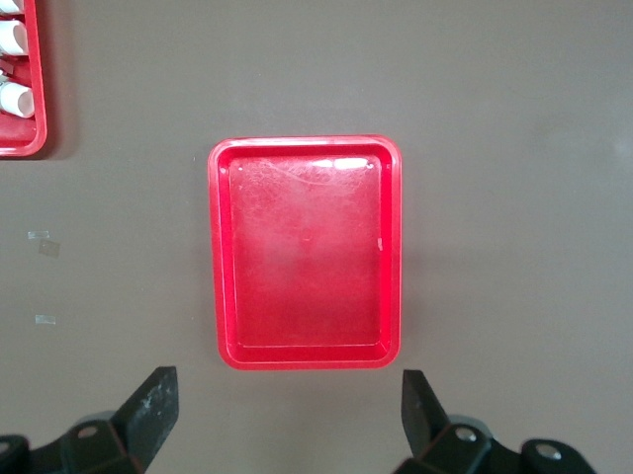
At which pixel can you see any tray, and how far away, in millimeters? column 307, row 252, 567 mm
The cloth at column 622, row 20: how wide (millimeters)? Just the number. Not in view.
